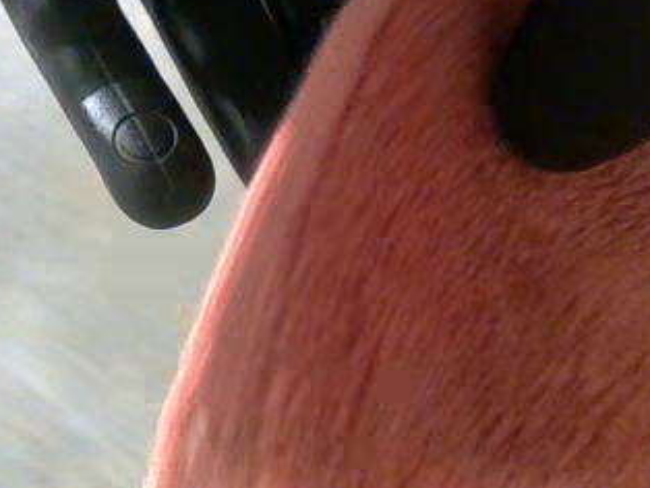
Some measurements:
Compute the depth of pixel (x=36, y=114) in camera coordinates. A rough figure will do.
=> 679 millimeters
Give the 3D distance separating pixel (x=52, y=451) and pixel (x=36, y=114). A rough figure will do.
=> 270 millimeters
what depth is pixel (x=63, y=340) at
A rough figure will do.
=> 647 millimeters
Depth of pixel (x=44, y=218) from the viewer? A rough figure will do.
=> 665 millimeters
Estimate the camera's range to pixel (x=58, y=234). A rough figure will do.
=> 659 millimeters
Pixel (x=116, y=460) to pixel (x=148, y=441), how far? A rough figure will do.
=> 29 millimeters
